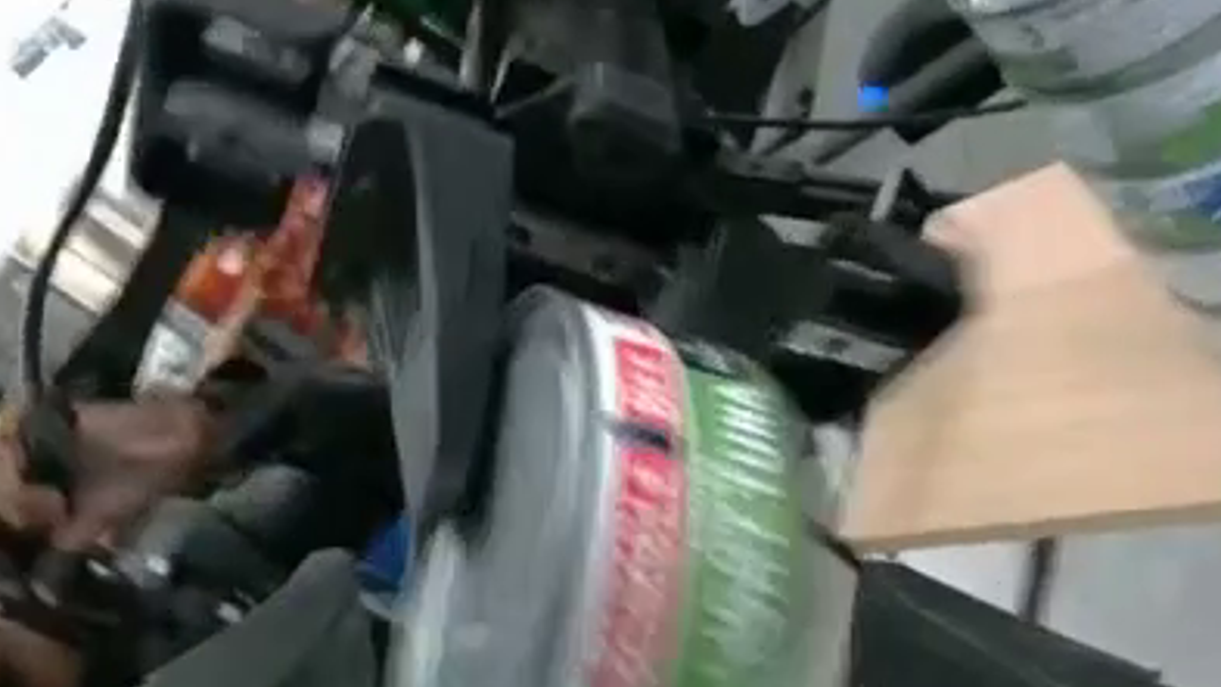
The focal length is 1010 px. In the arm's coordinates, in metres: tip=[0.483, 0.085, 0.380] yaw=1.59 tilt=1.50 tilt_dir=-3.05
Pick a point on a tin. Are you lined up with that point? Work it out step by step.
Tin: at (607, 595)
Spot straight below the gripper: below the image
Error right in the image ≈ -0.011 m
Error up in the image ≈ 0.022 m
Image right, in the arm's axes = (cos(yaw), sin(yaw)) = (cos(1.59), sin(1.59)) = (-0.019, 1.000)
Image up, in the arm's axes = (-sin(yaw), cos(yaw)) = (-1.000, -0.019)
Move = error right · image right + error up · image up = -0.011 · (-0.019, 1.000) + 0.022 · (-1.000, -0.019) = (-0.022, -0.011) m
Goal = tip + move = (0.483, 0.085) + (-0.022, -0.011) = (0.461, 0.074) m
Distance to move = √((-0.022)² + (-0.011)²) = 0.025 m
Lined up (within 0.02 m)? 0.025 ≥ 0.02, so no
